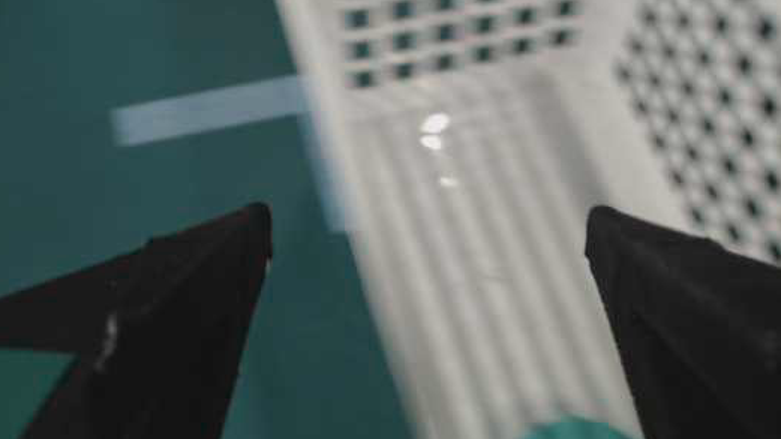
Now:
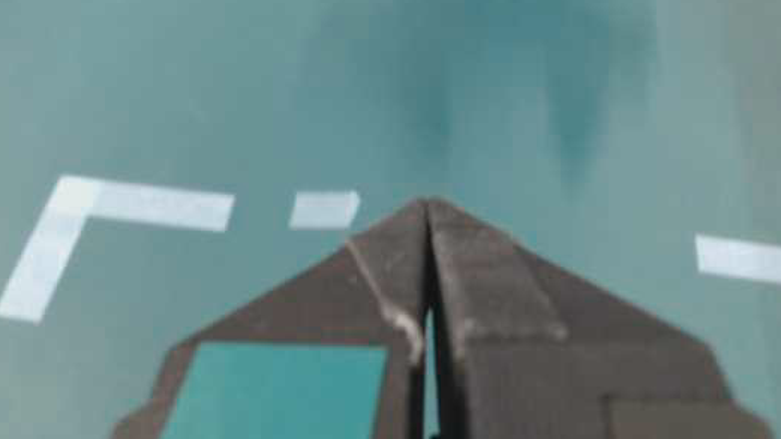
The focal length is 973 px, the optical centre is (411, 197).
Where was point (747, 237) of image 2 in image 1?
[173, 91]
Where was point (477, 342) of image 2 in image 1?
on the gripper
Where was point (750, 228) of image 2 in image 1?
[175, 80]
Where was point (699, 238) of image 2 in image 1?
[122, 110]
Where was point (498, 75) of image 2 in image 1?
out of view
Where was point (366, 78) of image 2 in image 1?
out of view
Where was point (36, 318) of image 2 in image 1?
out of view
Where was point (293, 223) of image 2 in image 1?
out of view
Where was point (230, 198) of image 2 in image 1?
out of view
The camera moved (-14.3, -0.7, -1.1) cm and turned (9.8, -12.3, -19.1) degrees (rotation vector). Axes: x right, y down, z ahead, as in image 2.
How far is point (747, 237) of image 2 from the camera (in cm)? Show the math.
Match in image 1: (173, 91)
Lens distortion: small
Without the rotation = (173, 91) rotated by (-9.8, 12.3, 19.1) degrees = (403, 220)
Shift in x = 403 - 747 = -344 px
Pixels from centre = 403 - 411 = -8 px
Depth = (focal length * move right - pixels from centre * move ahead) / shift = (973 * (-14.3) - (-8) * (-1.1)) / (-344) = (-13913.9 - 8.8) / (-344) = -13922.7 / (-344) = 40.5 cm
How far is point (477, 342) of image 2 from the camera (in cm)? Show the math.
Match in image 1: it moves with the camera, so can't triangulate
Estimated depth ≈ 10.4 cm
